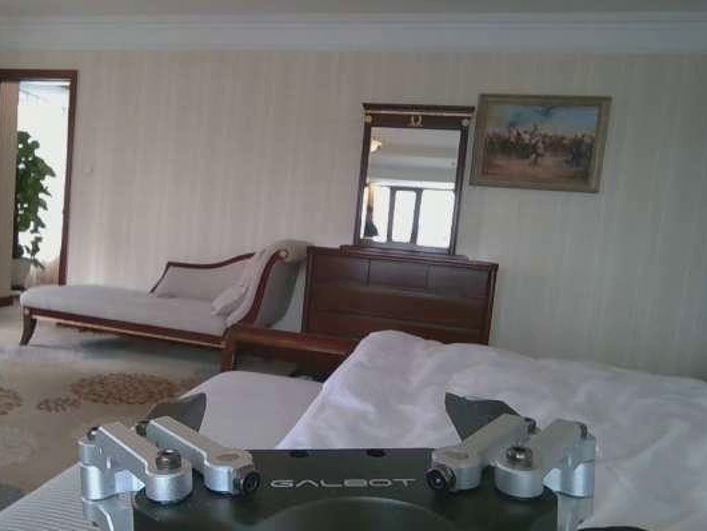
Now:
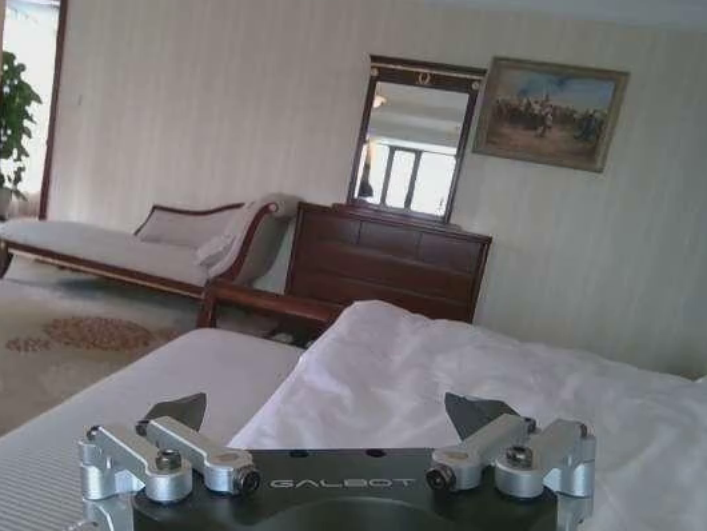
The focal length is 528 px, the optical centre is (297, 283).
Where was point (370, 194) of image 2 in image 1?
[375, 233]
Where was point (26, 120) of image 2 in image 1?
[41, 193]
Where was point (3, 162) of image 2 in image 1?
[21, 234]
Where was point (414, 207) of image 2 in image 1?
[419, 242]
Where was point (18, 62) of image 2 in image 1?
[31, 140]
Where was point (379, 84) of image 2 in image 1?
[374, 130]
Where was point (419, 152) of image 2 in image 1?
[419, 190]
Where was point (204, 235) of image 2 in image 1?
[219, 286]
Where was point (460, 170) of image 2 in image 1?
[460, 202]
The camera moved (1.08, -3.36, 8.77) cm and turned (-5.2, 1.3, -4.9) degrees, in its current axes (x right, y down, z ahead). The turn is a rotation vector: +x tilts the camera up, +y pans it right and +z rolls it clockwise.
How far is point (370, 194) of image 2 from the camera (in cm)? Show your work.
In image 1: (375, 233)
Lens distortion: small
Corrected for the turn = (375, 233) rotated by (5.2, -1.3, 4.9) degrees = (370, 191)
Shift in y = 191 - 194 = -3 px, too small to triangulate
Depth by eye: about 349.4 cm
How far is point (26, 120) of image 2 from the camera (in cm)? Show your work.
In image 1: (41, 193)
Lens distortion: small
Corrected for the turn = (41, 193) rotated by (5.2, -1.3, 4.9) degrees = (31, 118)
Shift in x = 31 - 26 = 5 px, too small to triangulate
Depth by eye: about 471.1 cm
